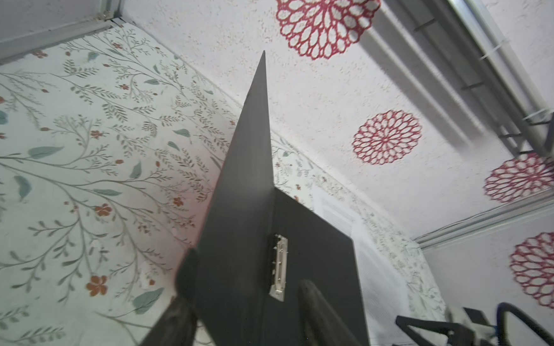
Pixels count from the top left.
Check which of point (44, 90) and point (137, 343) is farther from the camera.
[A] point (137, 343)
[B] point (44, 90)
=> B
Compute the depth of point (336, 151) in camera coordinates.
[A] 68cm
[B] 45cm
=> A
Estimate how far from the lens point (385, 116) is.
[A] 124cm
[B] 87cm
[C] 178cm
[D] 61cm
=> D
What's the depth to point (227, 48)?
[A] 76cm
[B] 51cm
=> B
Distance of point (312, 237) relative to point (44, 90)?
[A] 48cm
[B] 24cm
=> A
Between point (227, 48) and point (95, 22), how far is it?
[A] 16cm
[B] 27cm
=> B
